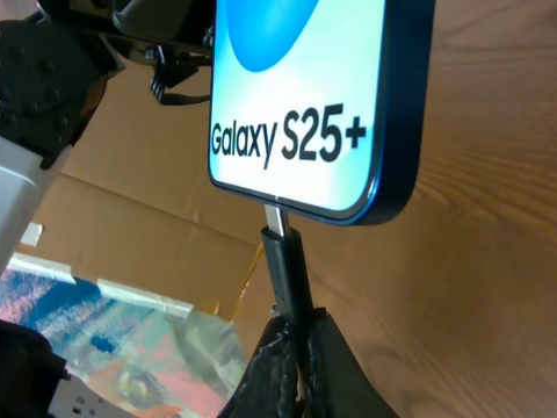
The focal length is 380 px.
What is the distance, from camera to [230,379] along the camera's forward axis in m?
1.037

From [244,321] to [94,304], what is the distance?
36.1 centimetres

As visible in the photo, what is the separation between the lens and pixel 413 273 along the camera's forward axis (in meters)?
0.473

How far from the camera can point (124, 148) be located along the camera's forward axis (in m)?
0.819

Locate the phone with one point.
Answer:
(316, 105)

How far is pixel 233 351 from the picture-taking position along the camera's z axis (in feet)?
3.356

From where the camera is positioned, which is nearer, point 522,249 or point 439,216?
point 522,249

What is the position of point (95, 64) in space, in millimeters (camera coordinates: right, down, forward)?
(-101, -80, 209)

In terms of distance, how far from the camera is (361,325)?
20.55 inches

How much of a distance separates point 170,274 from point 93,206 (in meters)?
0.233

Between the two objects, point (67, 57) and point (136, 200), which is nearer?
point (67, 57)

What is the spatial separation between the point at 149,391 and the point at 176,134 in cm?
66.9

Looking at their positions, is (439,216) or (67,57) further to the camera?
(439,216)

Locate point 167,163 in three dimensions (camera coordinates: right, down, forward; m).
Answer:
(-0.247, -0.103, 0.848)

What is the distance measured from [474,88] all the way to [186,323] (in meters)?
0.829

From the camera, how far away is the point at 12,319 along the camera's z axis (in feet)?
2.875

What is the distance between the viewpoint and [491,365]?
34.1 centimetres

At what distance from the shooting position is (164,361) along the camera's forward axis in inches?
38.71
